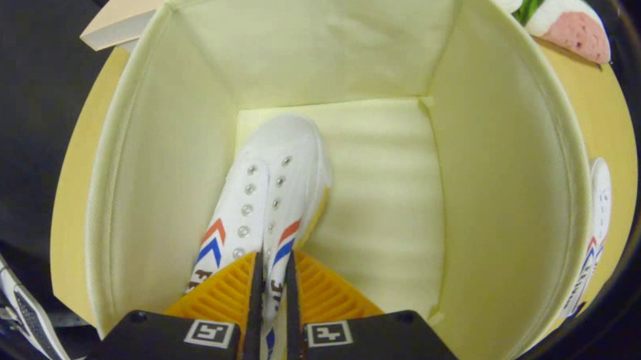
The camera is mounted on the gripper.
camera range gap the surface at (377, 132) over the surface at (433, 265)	1.6 in
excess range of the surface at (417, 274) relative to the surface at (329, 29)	2.0 in
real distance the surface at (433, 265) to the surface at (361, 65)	7.8 in
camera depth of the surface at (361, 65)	7.2 in
